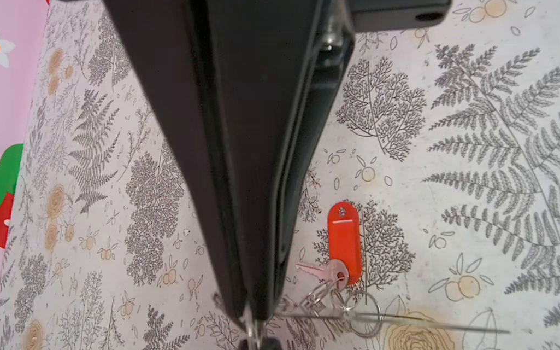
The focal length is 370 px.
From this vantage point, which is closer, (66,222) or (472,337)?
(472,337)

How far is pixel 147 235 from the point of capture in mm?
350

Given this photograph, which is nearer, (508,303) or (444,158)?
(508,303)

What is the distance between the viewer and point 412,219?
230 mm

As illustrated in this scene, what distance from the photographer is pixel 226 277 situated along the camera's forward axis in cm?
8.7

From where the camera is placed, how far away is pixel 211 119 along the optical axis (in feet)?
0.245

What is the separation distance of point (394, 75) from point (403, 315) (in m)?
0.143

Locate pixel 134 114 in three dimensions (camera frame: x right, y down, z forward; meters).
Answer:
(-0.164, -0.063, 0.398)

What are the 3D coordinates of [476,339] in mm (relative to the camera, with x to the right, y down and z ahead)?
(102, 80, 204)

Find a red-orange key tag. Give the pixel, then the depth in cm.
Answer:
[344, 238], 24.7 cm

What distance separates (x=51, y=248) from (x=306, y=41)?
0.473m

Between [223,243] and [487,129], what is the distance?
7.60 inches

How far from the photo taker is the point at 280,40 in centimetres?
6.3

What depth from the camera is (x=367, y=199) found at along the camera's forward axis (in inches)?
9.71

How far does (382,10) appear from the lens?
99 mm

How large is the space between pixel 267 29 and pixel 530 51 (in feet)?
0.703

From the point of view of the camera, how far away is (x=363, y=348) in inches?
9.12
